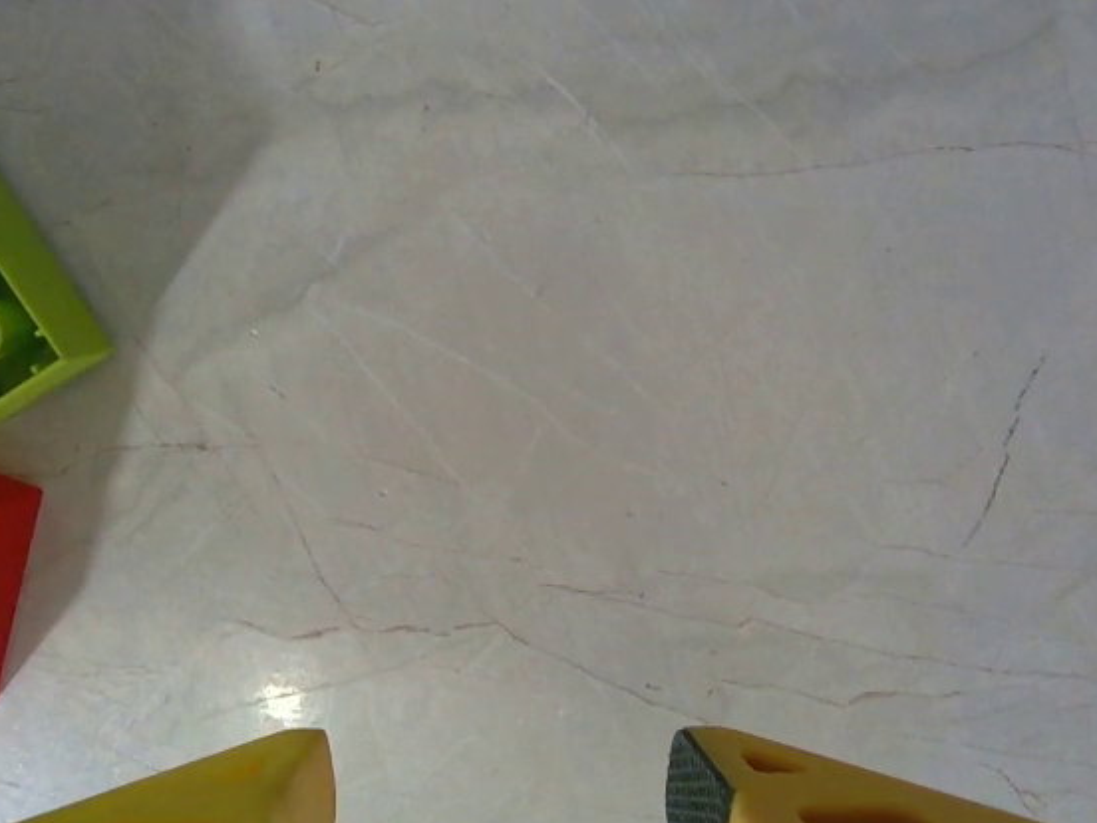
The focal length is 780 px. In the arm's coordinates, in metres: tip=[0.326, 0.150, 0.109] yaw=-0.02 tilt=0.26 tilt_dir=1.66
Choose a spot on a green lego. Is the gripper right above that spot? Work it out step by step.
Green lego: pixel (14, 330)
Spot straight below the gripper: (510, 543)
Error right in the picture ≈ -0.103 m
Error up in the picture ≈ 0.052 m
Picture right, in the arm's axes = (cos(yaw), sin(yaw)) = (cos(-0.02), sin(-0.02)) = (1.000, -0.020)
Picture up, in the arm's axes = (-sin(yaw), cos(yaw)) = (0.020, 1.000)
Move = error right × picture right + error up × picture up = -0.103 × (1.000, -0.020) + 0.052 × (0.020, 1.000) = (-0.102, 0.054) m
New position = tip + move = (0.326, 0.150) + (-0.102, 0.054) = (0.224, 0.204) m
Distance to move = √((-0.102)² + 0.054²) = 0.115 m
Lined up (within 0.02 m)? 0.115 ≥ 0.02, so no
